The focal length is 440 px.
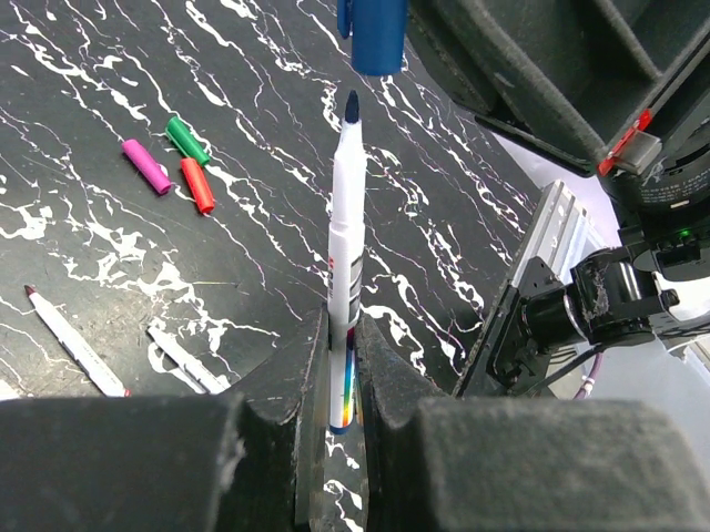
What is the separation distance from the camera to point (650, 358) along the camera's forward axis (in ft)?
2.098

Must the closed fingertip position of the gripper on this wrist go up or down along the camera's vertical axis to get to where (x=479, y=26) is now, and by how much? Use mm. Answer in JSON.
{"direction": "up", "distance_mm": 68}

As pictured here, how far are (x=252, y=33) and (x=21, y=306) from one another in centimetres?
32.9

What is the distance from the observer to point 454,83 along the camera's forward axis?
131mm

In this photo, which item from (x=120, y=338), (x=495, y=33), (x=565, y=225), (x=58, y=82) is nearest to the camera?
(x=495, y=33)

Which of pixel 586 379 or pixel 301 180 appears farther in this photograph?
pixel 586 379

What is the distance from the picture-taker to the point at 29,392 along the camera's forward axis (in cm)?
23.1

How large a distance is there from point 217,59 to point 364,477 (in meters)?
0.374

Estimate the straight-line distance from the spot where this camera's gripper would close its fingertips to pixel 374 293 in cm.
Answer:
24.2

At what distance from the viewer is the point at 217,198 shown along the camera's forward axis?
33.9cm

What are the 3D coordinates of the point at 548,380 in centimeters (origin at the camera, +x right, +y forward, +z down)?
(20.9, 44.9, 11.6)

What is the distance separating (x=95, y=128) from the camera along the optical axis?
306 mm

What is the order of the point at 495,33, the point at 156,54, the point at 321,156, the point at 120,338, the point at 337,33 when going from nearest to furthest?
1. the point at 495,33
2. the point at 120,338
3. the point at 156,54
4. the point at 321,156
5. the point at 337,33

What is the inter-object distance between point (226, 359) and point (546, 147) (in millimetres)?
238

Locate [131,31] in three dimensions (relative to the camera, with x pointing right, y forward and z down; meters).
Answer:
(-0.177, 0.352, -0.194)

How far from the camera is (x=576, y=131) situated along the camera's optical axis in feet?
0.352

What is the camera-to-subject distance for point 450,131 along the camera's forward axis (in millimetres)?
565

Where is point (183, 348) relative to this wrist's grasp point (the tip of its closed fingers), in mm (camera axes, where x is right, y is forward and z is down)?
(-105, 134, 33)

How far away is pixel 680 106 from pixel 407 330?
295mm

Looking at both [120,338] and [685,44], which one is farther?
[120,338]

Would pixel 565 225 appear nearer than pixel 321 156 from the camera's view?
No

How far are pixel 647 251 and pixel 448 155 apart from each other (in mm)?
329

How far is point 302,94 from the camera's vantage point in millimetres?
435

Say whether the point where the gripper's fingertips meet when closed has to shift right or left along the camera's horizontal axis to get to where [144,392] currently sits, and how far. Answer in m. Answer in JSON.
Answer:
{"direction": "left", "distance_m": 0.120}

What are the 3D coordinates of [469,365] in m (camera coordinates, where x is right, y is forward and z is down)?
(0.119, 0.422, 0.094)

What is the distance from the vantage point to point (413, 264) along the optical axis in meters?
0.431

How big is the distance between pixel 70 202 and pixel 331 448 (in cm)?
24.2
